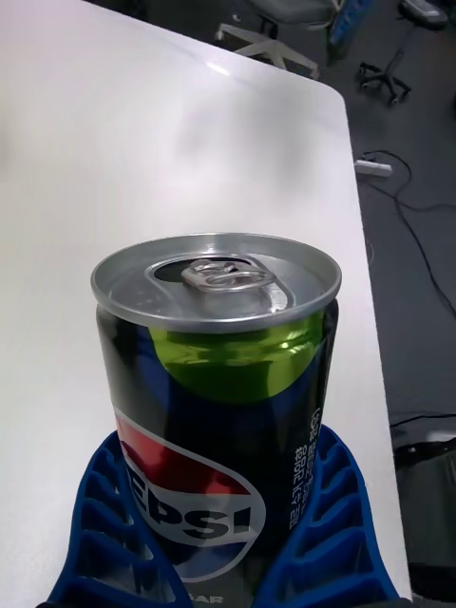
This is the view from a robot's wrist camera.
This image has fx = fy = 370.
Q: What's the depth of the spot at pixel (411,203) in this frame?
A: 2.06 m
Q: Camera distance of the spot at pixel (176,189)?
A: 0.42 m
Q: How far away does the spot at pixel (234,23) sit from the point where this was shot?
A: 2.41 m
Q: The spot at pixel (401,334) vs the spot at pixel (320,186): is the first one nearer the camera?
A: Nope
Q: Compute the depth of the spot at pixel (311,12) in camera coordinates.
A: 1.95 m
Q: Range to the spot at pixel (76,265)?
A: 0.33 m
